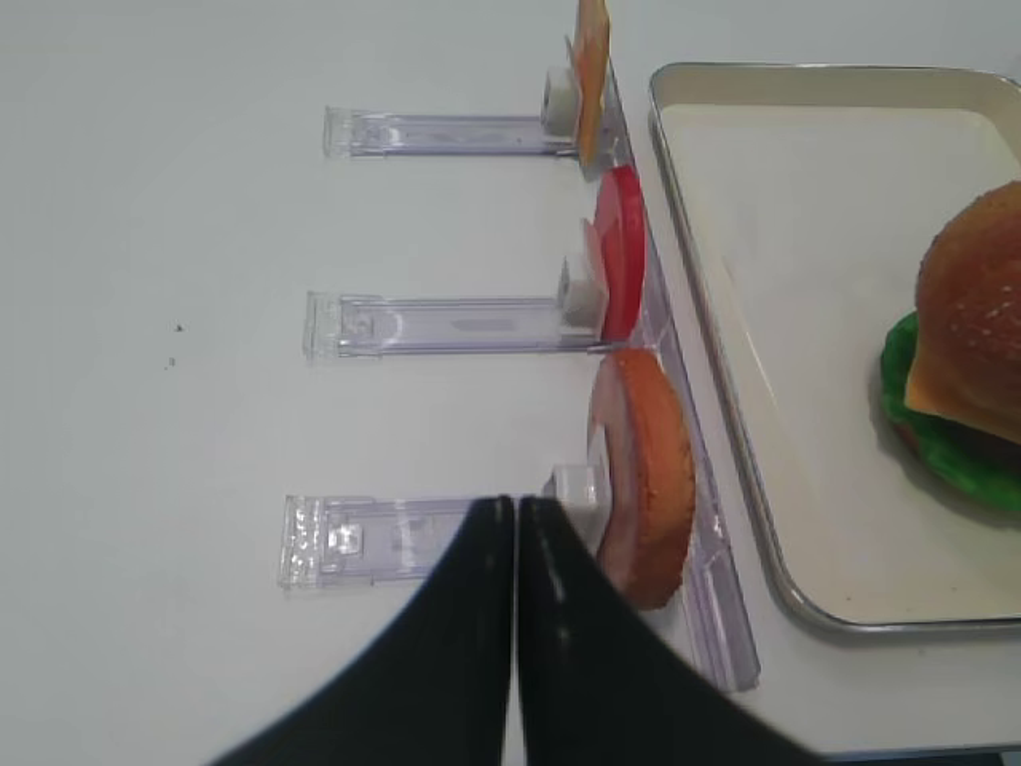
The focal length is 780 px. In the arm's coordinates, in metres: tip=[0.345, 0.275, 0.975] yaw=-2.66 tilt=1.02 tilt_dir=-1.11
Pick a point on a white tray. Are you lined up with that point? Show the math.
White tray: at (817, 179)
Going straight down, the gripper lands at: (497, 765)
Gap right in the picture ≈ 0.189 m
Gap up in the picture ≈ 0.308 m
Picture right, in the arm's axes = (cos(yaw), sin(yaw)) = (cos(-2.66), sin(-2.66)) = (-0.886, -0.463)
Picture up, in the arm's axes = (-sin(yaw), cos(yaw)) = (0.463, -0.886)
Move = gap right * picture right + gap up * picture up = 0.189 * (-0.886, -0.463) + 0.308 * (0.463, -0.886) = (-0.025, -0.360) m
Goal = tip + move = (0.345, 0.275) + (-0.025, -0.360) = (0.320, -0.085) m
Length of the move = sqrt((-0.025)^2 + (-0.360)^2) = 0.361 m
Lined up (within 0.02 m)? 0.361 >= 0.02, so no
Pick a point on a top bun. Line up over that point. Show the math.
Top bun: at (965, 371)
Going straight down, the gripper lands at: (497, 765)
Gap right in the picture ≈ 0.176 m
Gap up in the picture ≈ 0.120 m
Picture right, in the arm's axes = (cos(yaw), sin(yaw)) = (cos(-2.66), sin(-2.66)) = (-0.886, -0.463)
Picture up, in the arm's axes = (-sin(yaw), cos(yaw)) = (0.463, -0.886)
Move = gap right * picture right + gap up * picture up = 0.176 * (-0.886, -0.463) + 0.120 * (0.463, -0.886) = (-0.100, -0.188) m
Goal = tip + move = (0.345, 0.275) + (-0.100, -0.188) = (0.245, 0.087) m
Length of the move = sqrt((-0.100)^2 + (-0.188)^2) = 0.213 m
Lined up to begin with (within 0.02 m)? 0.213 >= 0.02, so no
